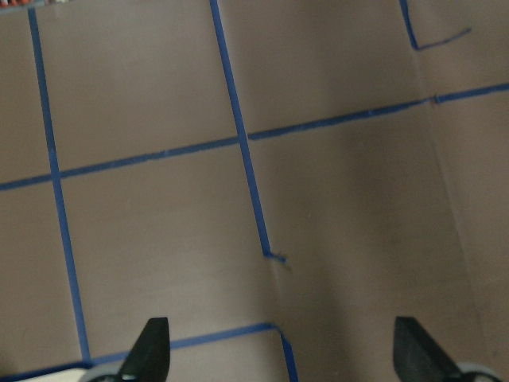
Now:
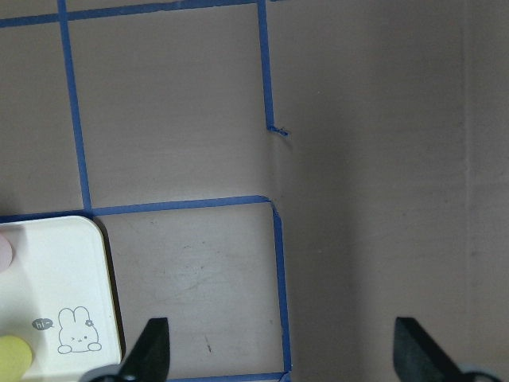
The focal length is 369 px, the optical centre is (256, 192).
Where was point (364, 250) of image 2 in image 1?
[381, 368]
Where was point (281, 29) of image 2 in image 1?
[265, 161]
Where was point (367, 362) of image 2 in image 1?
out of view
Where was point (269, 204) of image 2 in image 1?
[276, 330]
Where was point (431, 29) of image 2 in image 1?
[403, 144]
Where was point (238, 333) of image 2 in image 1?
out of view
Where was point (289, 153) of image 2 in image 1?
[289, 277]
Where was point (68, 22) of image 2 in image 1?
[61, 180]
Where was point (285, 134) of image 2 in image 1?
[283, 259]
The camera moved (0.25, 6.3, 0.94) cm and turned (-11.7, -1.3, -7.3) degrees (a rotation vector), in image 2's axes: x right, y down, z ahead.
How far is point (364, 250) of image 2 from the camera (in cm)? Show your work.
Same point in image 1: (381, 368)
Lens distortion: small
Corrected for the turn = (381, 368) rotated by (11.7, 1.3, 7.3) degrees = (363, 297)
Shift in y = 297 - 250 = 47 px
Pixels from centre = 297 - 192 = 105 px
Depth = (focal length * move down - pixels from centre * move ahead) / shift = (369 * 6.3 - 105 * 0.94) / 47 = (2324.7 - 98.7) / 47 = 2226 / 47 = 47.4 cm
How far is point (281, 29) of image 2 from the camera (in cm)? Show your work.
Same point in image 1: (265, 161)
Lens distortion: small
Corrected for the turn = (265, 161) rotated by (11.7, 1.3, 7.3) degrees = (283, 85)
Shift in y = 85 - 29 = 56 px
Pixels from centre = 85 - 192 = -107 px
Depth = (focal length * move down - pixels from centre * move ahead) / shift = (369 * 6.3 - (-107) * 0.94) / 56 = (2324.7 - (-100.58)) / 56 = 2425.28 / 56 = 43.3 cm
